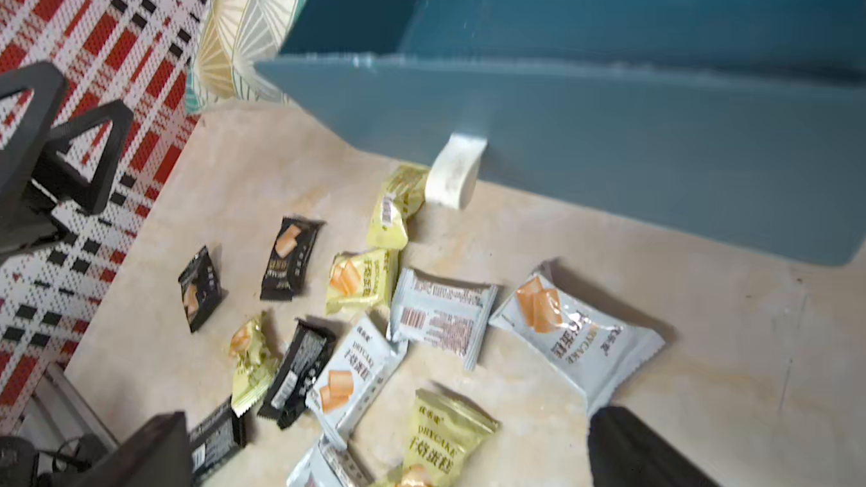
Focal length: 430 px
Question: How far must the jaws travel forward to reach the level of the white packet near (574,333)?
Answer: About 5.2 inches

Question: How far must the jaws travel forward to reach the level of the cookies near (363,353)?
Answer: About 7.2 inches

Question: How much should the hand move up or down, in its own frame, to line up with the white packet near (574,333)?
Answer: 3.6 inches down

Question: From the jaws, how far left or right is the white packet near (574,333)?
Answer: 4.3 inches right

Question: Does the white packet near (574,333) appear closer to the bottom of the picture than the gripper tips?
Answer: No

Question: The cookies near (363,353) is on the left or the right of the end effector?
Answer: Left

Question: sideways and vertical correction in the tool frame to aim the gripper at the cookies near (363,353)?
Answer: 0.7 inches left, then 6.2 inches down

